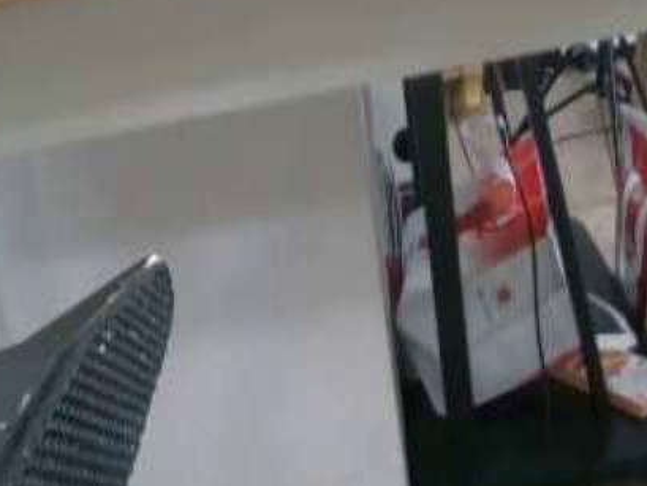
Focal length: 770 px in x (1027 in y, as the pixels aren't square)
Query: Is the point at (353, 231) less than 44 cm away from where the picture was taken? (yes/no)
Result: no
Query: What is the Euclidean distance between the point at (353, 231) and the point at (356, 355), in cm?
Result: 11.9 cm
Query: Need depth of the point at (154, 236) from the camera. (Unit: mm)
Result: 899 mm
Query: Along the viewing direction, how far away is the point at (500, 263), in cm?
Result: 106.8 cm
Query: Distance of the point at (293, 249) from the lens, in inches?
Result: 35.4 in
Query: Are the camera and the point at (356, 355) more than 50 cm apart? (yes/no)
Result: yes
